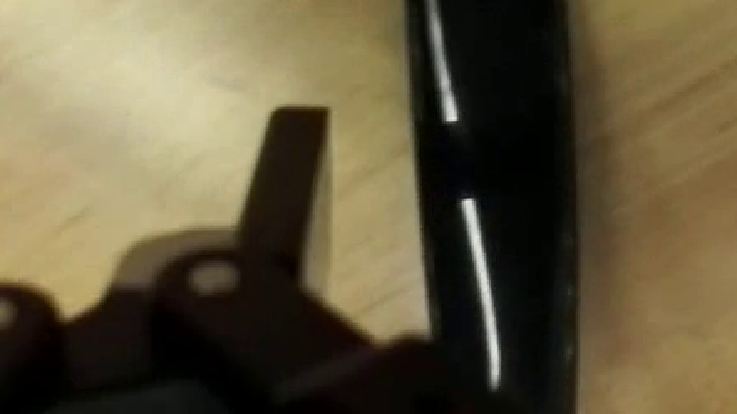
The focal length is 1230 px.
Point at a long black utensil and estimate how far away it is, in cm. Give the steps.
Pixel: (489, 46)
Edge pixels: (409, 65), (572, 57)
Apparent size = sqrt((572 - 409)**2 + (65 - 57)**2) = 163 px
True size ~ 2.2 cm
Distance from the camera = focal length * true size / apparent size = 1230 * 2.2 / 163 = 16.6 cm
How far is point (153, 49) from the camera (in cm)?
17.4
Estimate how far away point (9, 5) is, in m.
0.17
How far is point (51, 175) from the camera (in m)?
0.19
